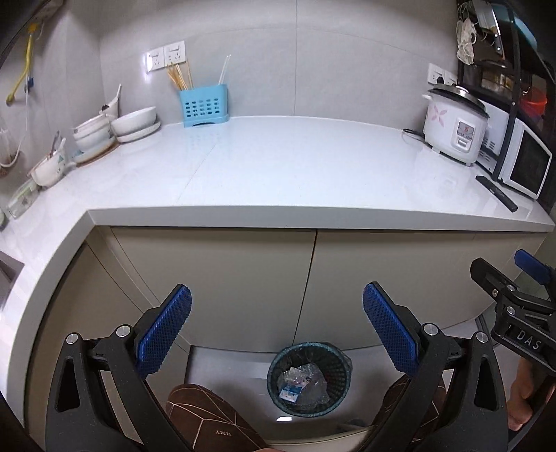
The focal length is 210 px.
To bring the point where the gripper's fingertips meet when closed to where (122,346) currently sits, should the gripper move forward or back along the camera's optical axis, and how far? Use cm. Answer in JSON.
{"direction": "back", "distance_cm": 7.8}

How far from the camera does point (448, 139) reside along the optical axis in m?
0.46

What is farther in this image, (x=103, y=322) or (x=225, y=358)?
(x=225, y=358)

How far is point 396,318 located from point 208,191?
0.29 meters

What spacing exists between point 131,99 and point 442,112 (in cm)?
111.8

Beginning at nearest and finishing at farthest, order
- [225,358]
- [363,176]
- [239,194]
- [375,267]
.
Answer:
1. [239,194]
2. [363,176]
3. [375,267]
4. [225,358]

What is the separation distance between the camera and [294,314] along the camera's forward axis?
51.9cm

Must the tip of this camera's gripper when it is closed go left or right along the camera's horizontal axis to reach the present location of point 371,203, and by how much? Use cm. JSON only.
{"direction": "right", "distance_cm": 13.6}

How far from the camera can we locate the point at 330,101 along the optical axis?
0.64 meters

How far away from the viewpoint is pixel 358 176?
0.34 m

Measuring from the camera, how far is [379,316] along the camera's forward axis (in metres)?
0.09

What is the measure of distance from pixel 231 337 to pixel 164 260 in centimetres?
42.3

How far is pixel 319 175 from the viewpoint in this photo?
0.34m

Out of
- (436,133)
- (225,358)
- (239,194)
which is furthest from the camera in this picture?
(225,358)

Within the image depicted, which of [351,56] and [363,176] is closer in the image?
[363,176]

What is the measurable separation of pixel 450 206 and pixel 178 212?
45.2 cm

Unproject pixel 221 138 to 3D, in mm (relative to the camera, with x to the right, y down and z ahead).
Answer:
(-137, -227, 493)

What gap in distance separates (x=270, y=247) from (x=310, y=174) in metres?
0.14

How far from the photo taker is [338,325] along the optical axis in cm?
57.6

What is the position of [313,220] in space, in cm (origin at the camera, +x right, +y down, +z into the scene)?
(5.1, -1.1, 28.9)

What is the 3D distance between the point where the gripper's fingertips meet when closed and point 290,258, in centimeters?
24.3

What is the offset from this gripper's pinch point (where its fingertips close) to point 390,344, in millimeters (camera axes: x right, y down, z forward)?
(48, 14, -59)

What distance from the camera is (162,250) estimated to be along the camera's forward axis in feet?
1.19

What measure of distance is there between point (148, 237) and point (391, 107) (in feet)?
2.83

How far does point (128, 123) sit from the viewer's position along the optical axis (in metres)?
0.52

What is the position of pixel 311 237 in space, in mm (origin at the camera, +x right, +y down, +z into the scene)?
(55, 14, 336)

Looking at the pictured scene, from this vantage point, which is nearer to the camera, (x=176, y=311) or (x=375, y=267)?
(x=176, y=311)
